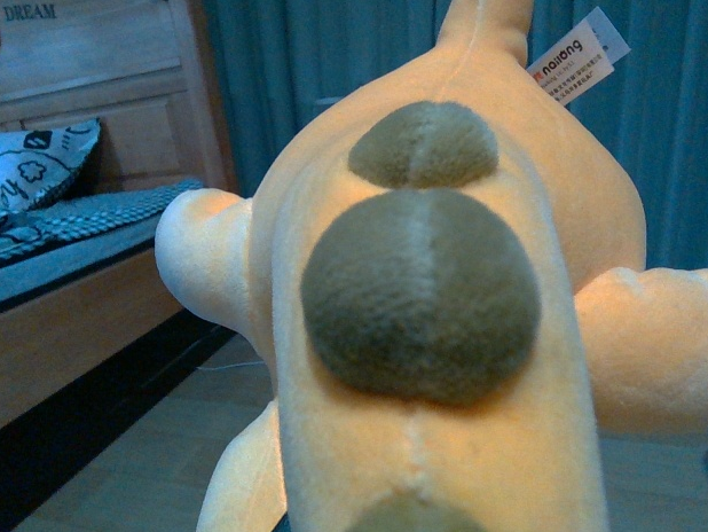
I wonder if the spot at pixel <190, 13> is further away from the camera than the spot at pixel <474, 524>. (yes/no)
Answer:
yes
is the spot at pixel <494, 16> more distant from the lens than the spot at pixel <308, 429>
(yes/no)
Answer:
yes
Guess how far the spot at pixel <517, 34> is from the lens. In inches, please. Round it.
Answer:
Depth: 6 inches.
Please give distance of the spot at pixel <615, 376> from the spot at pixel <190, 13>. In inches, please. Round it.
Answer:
Around 50 inches, point to point.
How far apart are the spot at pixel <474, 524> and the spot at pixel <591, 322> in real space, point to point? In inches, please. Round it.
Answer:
They're about 2 inches apart.
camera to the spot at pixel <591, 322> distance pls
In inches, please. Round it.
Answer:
The depth is 4 inches.
